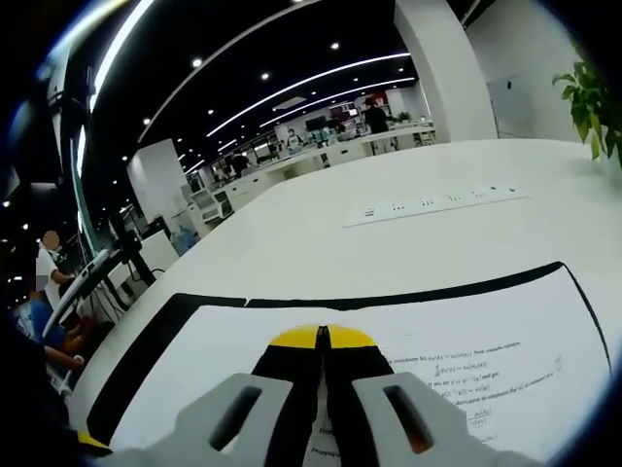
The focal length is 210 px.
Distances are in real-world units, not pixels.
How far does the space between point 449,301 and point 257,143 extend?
6263mm

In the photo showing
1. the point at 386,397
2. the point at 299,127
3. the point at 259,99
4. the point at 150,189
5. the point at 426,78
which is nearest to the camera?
the point at 386,397

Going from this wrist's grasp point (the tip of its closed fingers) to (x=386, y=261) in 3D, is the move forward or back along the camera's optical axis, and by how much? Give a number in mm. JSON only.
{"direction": "forward", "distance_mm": 57}

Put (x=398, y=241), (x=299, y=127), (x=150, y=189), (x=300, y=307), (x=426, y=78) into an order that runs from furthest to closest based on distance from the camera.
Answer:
(x=299, y=127), (x=150, y=189), (x=426, y=78), (x=398, y=241), (x=300, y=307)

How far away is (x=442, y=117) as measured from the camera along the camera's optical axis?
70.65 inches

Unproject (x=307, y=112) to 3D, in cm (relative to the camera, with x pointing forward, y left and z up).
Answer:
(544.7, 35.8, 385.8)

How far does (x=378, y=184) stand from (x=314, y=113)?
630.3 cm

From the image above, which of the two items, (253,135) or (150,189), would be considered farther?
(253,135)

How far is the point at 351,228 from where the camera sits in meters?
0.267

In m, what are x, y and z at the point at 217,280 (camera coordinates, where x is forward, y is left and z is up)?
(0.264, 0.146, -0.061)

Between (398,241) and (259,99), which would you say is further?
(259,99)

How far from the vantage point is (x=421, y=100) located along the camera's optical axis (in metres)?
4.775

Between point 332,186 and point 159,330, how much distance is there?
478 mm

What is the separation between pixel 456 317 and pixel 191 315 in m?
0.266

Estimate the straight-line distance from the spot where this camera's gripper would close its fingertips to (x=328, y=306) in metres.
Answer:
0.030

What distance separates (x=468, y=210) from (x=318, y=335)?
0.742ft

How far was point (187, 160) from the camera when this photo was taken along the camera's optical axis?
462.1 centimetres

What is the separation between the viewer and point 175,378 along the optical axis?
0.379 feet

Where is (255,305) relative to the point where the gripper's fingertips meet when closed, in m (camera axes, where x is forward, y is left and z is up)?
(0.063, 0.067, -0.004)

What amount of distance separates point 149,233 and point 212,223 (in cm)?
175.0

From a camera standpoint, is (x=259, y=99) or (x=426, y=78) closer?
(x=426, y=78)

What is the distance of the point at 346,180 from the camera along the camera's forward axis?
52.3 centimetres

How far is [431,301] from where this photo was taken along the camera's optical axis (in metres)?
0.116

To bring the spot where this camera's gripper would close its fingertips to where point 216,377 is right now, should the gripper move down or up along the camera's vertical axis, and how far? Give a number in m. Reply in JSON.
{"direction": "down", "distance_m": 0.043}

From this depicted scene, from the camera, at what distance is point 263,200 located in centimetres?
67.3

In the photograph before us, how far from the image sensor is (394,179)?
400 millimetres

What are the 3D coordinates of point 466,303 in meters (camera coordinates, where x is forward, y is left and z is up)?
(0.101, -0.093, -0.041)
